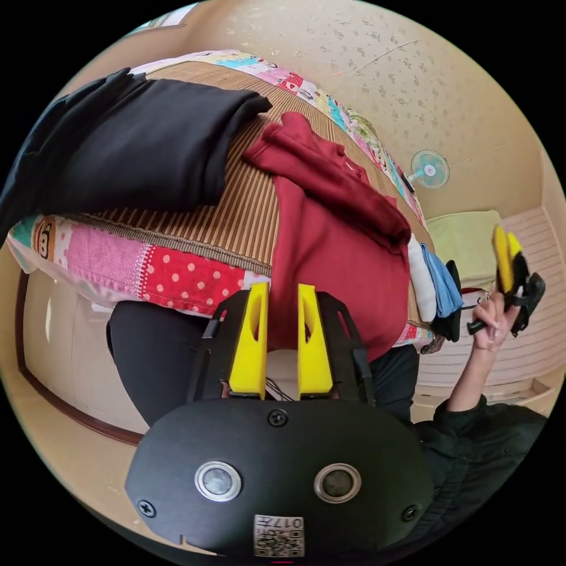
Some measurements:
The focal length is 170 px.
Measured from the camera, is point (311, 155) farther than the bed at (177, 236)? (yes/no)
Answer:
yes
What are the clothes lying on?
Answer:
A bed with a ribbed brown mat
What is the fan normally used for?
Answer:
It is used to move air and keep people cool.
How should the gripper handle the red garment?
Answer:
Pinch the fabric gently at an edge and lift it slowly so it doesn't snag or stretch.
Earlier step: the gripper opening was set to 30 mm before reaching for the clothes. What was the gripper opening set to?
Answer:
The gripper opening was set to 30 mm.
